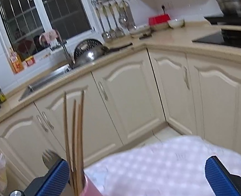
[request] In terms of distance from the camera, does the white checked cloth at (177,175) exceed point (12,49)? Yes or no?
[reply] No.
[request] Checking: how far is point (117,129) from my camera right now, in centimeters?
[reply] Approximately 129.5 cm.
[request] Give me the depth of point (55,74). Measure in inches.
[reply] Approximately 53.2 in.
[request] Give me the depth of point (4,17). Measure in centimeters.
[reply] Approximately 124.4 cm.
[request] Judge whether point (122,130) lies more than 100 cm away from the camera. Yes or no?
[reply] Yes.
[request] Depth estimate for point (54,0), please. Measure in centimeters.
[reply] Approximately 138.9 cm.
